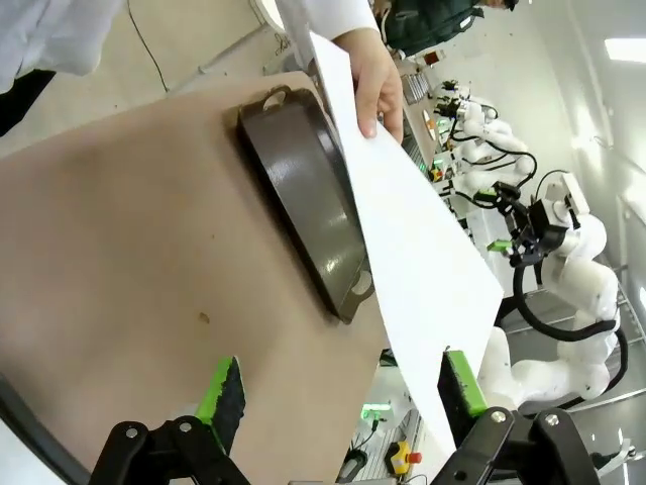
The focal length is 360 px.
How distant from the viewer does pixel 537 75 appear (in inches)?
147.18

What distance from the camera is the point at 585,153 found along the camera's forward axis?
3.56 meters

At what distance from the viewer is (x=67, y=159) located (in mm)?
270

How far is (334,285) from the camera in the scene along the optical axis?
25.27 inches

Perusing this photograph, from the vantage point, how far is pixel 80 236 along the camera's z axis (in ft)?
0.90

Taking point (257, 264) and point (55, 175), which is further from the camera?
point (257, 264)

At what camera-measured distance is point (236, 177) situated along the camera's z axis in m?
0.49

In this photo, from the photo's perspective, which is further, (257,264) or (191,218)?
(257,264)

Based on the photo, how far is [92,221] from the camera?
28.7 centimetres

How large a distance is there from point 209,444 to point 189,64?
2028mm

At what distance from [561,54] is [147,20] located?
416.1 cm

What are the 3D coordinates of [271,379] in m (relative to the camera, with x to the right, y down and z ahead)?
(-0.073, 0.158, 0.452)

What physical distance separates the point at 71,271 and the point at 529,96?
5090mm

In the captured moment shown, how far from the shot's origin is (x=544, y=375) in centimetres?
81.0

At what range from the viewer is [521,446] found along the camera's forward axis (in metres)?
0.09

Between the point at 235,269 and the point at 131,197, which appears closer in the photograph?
the point at 131,197

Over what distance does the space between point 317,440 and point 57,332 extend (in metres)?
0.40

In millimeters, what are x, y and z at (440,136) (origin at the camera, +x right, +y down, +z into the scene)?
(897, -953, 2675)

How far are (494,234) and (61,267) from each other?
2.41 m

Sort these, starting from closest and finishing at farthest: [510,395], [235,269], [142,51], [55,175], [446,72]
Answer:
1. [55,175]
2. [235,269]
3. [510,395]
4. [142,51]
5. [446,72]

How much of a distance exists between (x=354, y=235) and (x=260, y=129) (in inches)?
12.35

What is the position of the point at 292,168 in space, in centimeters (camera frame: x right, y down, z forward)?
(-5.9, -15.2, 60.4)

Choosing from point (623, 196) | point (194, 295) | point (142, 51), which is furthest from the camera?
point (623, 196)
